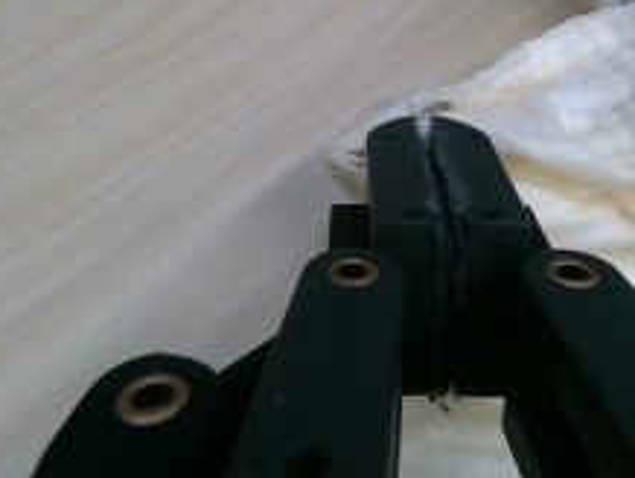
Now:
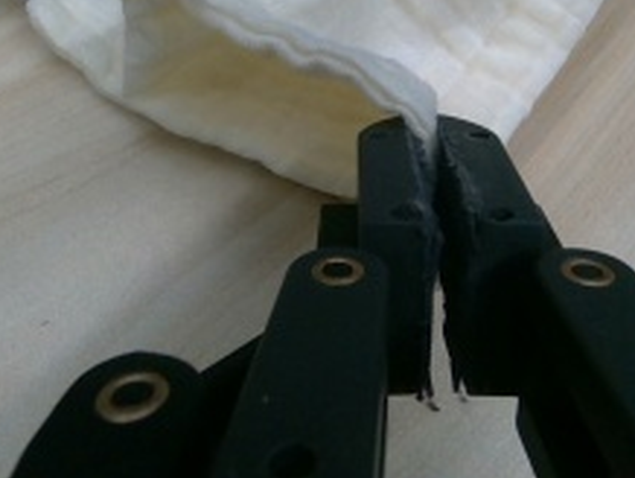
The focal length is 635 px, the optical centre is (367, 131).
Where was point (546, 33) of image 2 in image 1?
hidden
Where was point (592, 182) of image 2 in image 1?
hidden
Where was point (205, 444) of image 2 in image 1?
on the gripper
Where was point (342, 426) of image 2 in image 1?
on the gripper
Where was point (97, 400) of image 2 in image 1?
on the gripper
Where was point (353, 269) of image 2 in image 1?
on the gripper
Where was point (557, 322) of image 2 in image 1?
on the gripper
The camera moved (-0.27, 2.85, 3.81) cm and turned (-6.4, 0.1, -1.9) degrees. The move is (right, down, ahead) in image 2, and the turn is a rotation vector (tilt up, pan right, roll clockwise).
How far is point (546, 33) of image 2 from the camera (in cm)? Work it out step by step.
Same point in image 1: hidden, so can't triangulate
Depth ≈ 15.1 cm
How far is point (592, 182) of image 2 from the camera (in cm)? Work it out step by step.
Same point in image 1: hidden, so can't triangulate
Depth ≈ 15.0 cm
